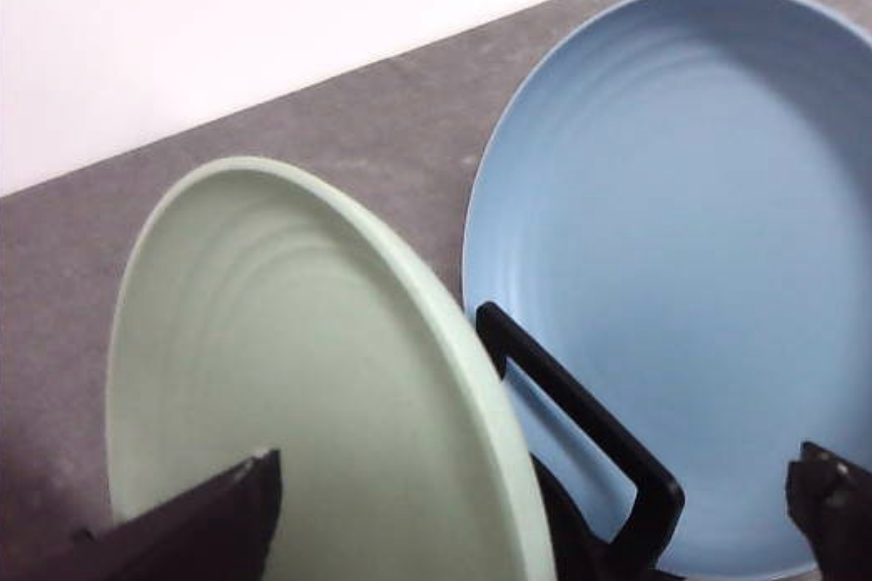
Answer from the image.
By how much, and which way, is the green plate at (313, 451) off to the side of the gripper? Give it in cm. Answer: left: 6.1 centimetres
What's the camera depth reading for the blue plate at (729, 267)? Give it in cm. Answer: ~26.5 centimetres
The blue plate at (729, 267): left or right of the hand? Answer: right
